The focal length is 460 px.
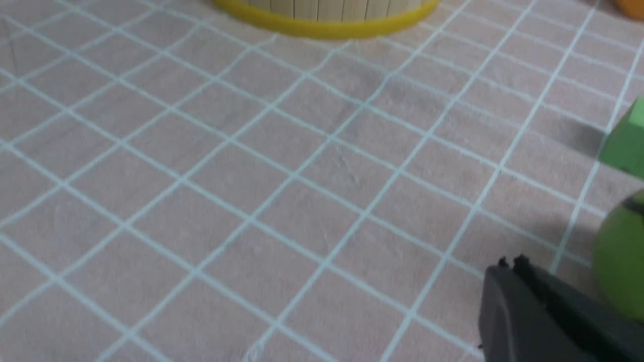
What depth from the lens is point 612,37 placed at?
1.311ft

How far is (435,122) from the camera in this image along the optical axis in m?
0.313

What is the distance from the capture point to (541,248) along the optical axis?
25.2 cm

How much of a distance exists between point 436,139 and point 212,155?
146mm

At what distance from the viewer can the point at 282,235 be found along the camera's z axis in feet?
0.807

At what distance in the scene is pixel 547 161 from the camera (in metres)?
0.296

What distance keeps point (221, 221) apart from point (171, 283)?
4.3 cm

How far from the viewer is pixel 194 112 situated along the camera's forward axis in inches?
11.96

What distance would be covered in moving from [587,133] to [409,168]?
0.442 ft

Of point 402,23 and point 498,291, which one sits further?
point 402,23

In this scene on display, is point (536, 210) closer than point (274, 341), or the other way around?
point (274, 341)

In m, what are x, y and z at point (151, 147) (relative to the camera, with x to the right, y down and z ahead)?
(-0.110, -0.026, 0.281)

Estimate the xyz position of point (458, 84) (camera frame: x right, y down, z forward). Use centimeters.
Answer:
(9.5, -7.9, 34.2)

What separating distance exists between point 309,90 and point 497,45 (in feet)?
0.557

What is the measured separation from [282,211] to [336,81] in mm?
126

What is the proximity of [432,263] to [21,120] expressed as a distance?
266 mm

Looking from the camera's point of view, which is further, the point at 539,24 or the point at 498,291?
the point at 539,24

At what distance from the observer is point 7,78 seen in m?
0.314

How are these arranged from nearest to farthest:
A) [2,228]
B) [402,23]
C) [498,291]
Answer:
[498,291] < [2,228] < [402,23]

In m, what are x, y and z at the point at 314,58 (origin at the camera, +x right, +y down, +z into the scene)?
(-0.013, -0.101, 0.352)

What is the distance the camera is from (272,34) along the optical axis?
367mm

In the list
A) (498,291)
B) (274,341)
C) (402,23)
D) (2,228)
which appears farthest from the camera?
(402,23)

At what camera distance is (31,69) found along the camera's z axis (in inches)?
12.64
